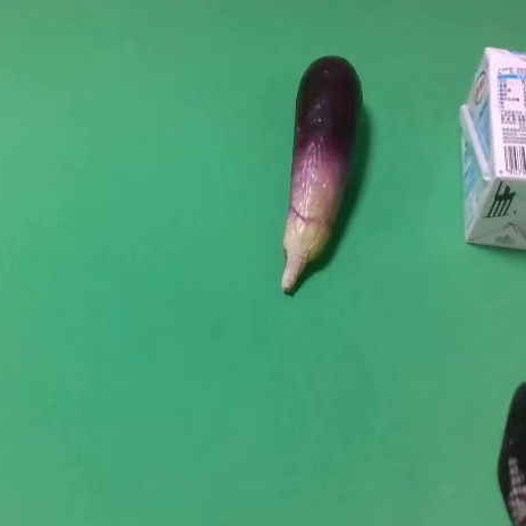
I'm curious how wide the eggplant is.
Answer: 3.2cm
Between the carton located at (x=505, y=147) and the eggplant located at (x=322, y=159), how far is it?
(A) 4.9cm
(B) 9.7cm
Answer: (B) 9.7cm
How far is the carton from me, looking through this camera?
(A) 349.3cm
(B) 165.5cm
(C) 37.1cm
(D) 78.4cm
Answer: (C) 37.1cm
